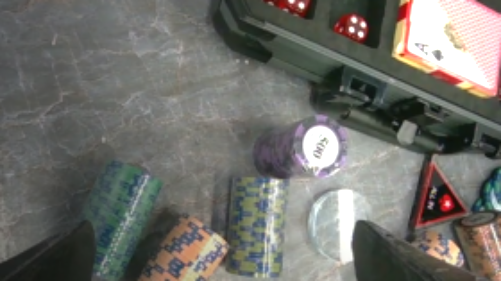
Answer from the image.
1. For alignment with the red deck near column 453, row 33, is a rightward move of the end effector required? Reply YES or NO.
YES.
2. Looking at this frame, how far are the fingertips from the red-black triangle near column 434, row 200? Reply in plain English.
Something like 30.0cm.
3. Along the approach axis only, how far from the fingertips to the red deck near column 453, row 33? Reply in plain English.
The red deck near column 453, row 33: 19.8cm.
